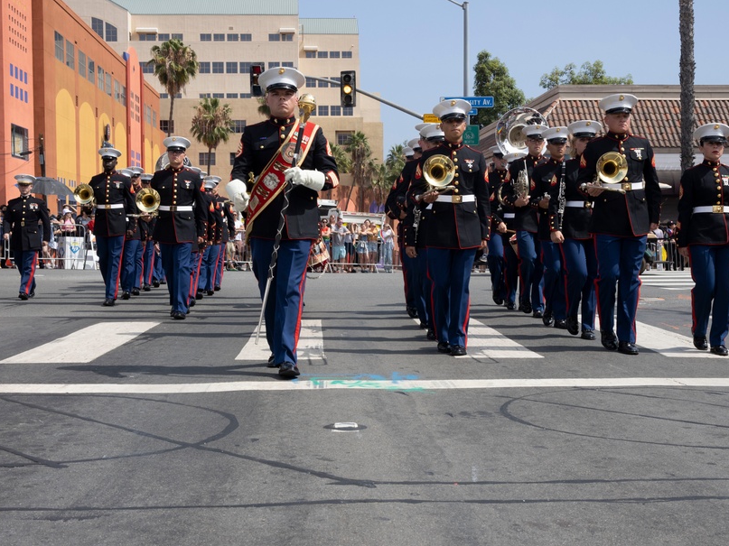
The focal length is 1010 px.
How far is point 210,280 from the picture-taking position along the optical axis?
17.6m

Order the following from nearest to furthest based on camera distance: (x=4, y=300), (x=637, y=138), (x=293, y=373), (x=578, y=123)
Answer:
(x=293, y=373) → (x=637, y=138) → (x=578, y=123) → (x=4, y=300)

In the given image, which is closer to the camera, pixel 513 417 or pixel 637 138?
pixel 513 417

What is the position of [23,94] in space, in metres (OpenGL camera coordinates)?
(-15.44, 8.11, -45.62)

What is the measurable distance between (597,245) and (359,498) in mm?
5842

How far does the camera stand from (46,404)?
631 cm

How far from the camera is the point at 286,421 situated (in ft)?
18.9

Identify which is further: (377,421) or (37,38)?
(37,38)

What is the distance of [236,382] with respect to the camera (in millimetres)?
7216

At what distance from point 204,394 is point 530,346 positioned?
3.95m

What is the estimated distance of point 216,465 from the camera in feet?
15.6

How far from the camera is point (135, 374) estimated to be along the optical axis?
7.67 m

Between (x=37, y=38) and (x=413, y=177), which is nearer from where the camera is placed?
(x=413, y=177)

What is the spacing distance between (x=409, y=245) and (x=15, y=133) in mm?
38593

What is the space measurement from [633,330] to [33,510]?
636 centimetres

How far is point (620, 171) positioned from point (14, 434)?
6.03 metres

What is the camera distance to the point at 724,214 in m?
9.13

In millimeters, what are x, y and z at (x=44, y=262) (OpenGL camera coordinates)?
(-9279, 315, -29216)

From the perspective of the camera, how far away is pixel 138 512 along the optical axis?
401 cm

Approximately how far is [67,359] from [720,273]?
5.86 meters

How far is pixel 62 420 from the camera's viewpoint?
5.82 meters

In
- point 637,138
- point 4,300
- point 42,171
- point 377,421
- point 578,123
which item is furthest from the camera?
point 42,171

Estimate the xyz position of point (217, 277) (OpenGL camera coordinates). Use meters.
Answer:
(-2.70, -0.08, -18.46)
